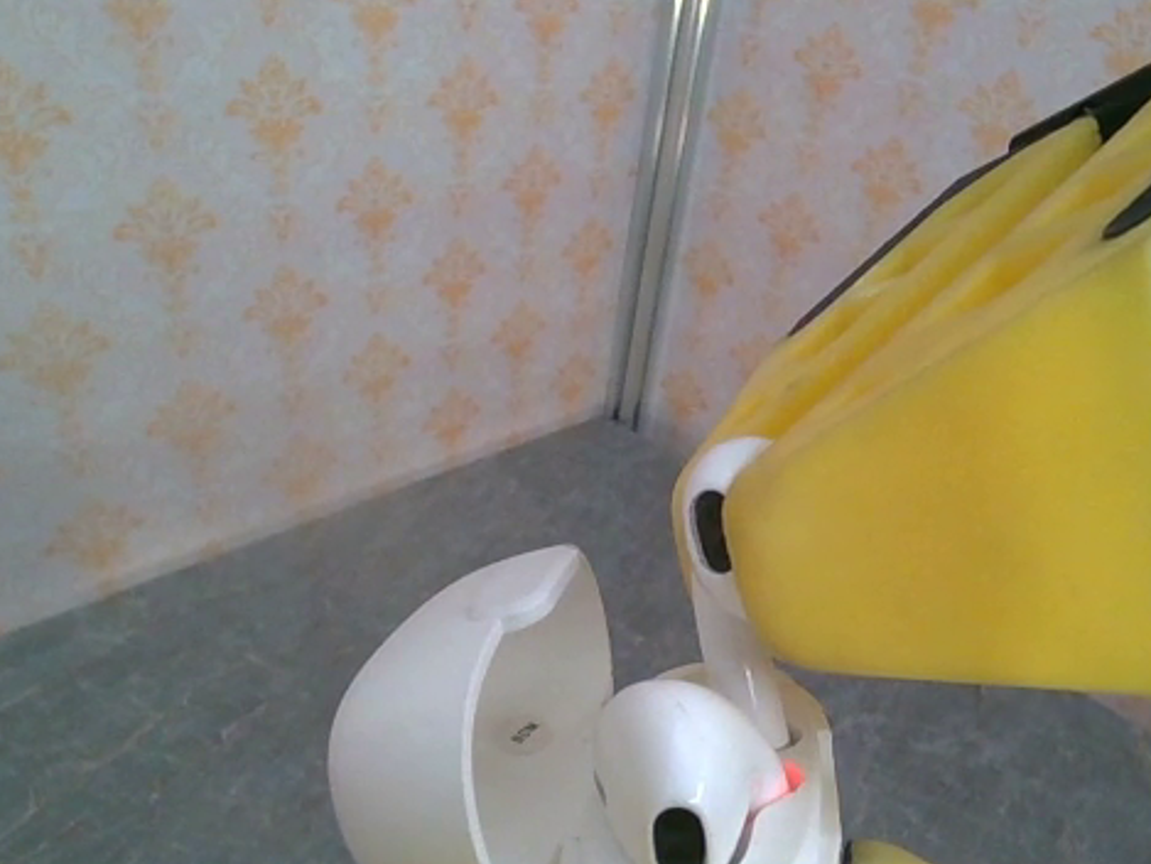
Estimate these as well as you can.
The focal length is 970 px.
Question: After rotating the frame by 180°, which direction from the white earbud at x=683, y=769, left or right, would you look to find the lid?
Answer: right

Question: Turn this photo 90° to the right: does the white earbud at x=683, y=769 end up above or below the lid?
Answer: below

